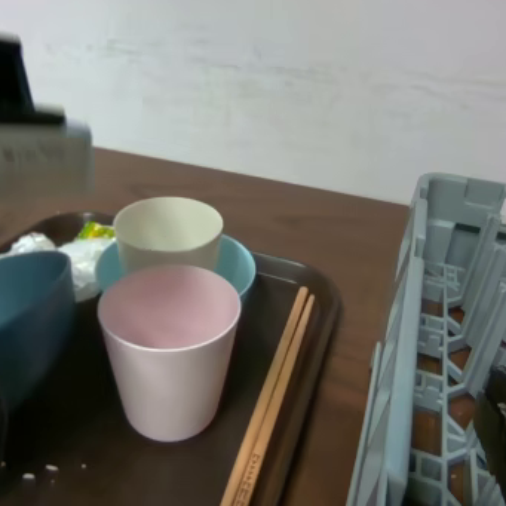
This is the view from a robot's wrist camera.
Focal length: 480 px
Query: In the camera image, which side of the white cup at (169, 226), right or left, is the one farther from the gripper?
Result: Left
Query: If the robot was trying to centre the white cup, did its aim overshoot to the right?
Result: Yes
